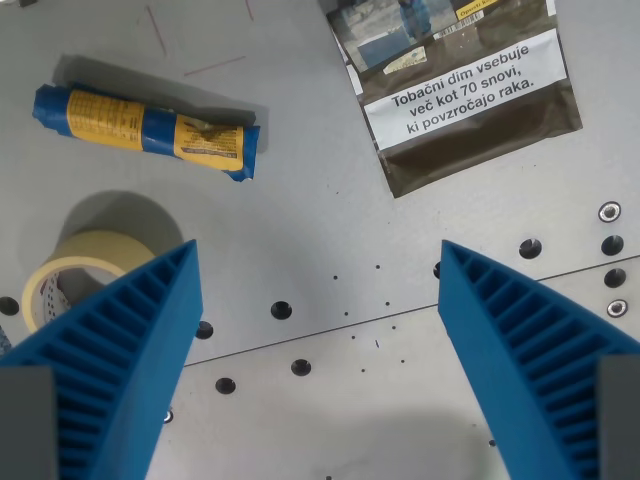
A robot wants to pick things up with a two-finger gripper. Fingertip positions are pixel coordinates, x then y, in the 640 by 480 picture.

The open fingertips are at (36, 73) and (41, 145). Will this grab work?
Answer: No

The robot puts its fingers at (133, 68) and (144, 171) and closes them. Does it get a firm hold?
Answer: Yes

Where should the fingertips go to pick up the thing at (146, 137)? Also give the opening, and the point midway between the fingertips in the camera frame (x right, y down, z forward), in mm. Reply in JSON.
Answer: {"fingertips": [[151, 159], [158, 88]], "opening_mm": 53, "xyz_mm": [-120, -87, 436]}

